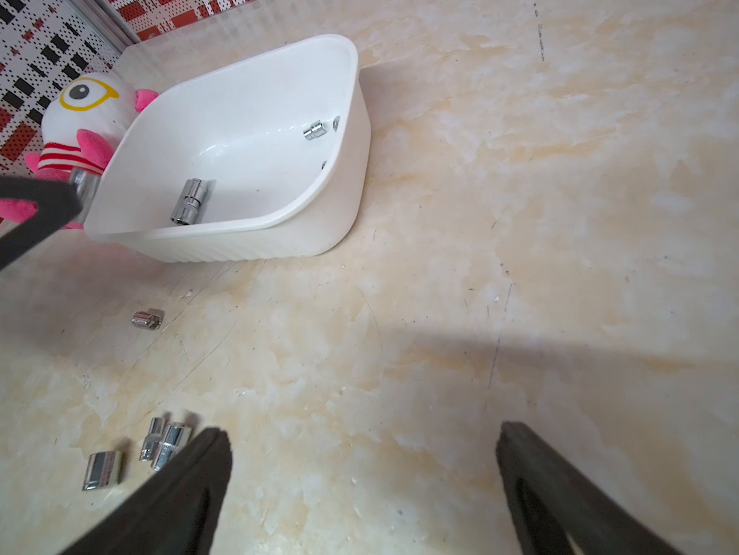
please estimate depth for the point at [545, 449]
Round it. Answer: approx. 9 cm
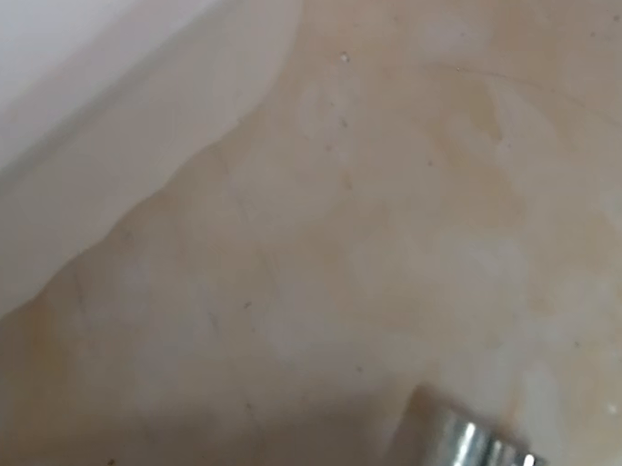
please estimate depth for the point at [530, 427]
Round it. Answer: approx. 13 cm
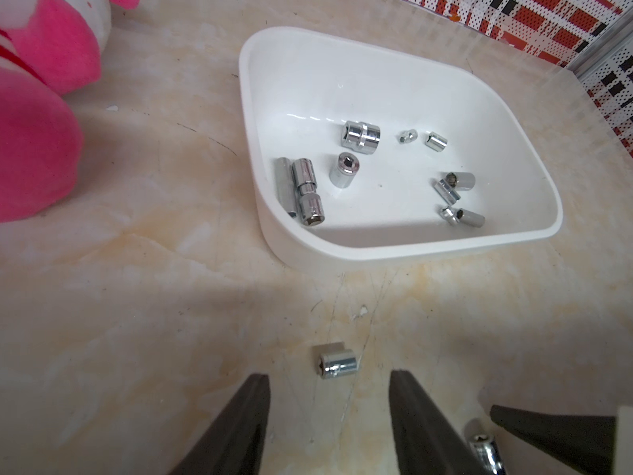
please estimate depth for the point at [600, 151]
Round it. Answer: approx. 45 cm
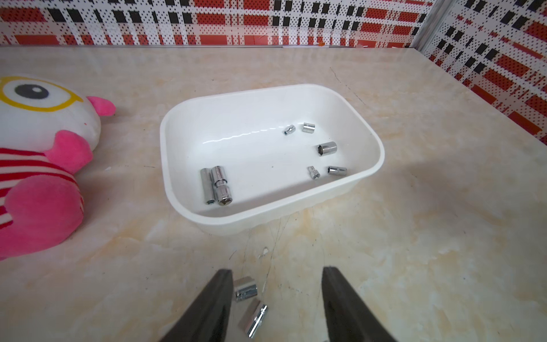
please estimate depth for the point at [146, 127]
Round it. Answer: approx. 29 cm
